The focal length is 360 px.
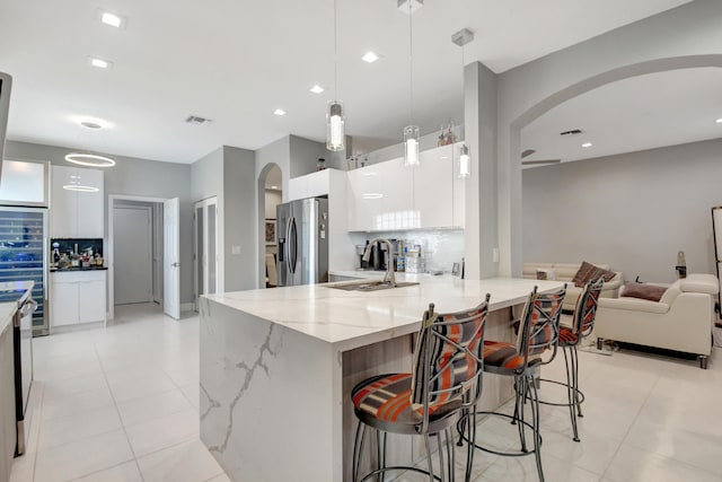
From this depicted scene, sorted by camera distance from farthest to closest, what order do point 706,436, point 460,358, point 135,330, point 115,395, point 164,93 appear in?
point 135,330 > point 164,93 > point 115,395 > point 706,436 > point 460,358

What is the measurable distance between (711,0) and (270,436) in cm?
352

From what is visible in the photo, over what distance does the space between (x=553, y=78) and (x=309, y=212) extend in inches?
112

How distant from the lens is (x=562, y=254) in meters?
7.62

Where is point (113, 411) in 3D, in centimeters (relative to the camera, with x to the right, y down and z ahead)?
(-186, 128, 271)

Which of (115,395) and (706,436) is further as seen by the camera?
(115,395)

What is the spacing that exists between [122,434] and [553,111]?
17.3ft

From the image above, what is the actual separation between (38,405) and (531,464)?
3.54 meters

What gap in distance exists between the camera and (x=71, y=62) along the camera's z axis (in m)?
3.03

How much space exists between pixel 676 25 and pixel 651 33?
0.13 meters

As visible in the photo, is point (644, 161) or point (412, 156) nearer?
point (412, 156)

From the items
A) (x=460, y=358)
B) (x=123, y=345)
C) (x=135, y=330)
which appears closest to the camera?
(x=460, y=358)

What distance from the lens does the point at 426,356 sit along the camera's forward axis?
1219mm

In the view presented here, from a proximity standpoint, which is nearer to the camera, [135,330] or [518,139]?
[518,139]

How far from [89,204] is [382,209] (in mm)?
4726

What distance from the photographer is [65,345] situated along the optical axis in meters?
4.50

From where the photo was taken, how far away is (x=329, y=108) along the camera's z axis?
6.99 ft

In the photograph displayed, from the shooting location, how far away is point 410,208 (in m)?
3.85

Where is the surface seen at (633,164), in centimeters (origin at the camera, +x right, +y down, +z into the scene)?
(503, -142, 666)

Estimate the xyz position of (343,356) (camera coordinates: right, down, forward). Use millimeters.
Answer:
(-78, 512, 1605)

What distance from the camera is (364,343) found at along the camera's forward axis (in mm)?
1296

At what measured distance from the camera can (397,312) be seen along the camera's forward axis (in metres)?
1.68

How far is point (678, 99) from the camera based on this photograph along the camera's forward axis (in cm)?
411
